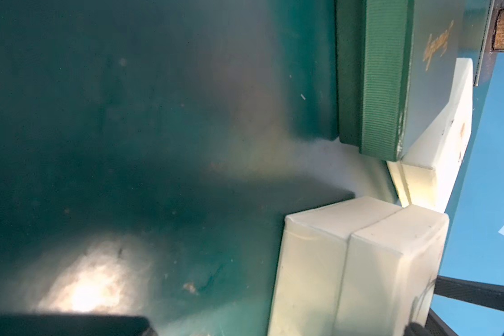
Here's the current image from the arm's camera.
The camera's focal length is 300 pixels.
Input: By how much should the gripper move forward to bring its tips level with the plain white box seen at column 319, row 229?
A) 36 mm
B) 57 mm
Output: A
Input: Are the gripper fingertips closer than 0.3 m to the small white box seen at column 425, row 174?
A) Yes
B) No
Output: A
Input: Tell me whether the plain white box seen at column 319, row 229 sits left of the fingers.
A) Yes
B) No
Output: B
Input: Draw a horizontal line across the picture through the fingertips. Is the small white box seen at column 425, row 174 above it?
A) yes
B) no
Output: A
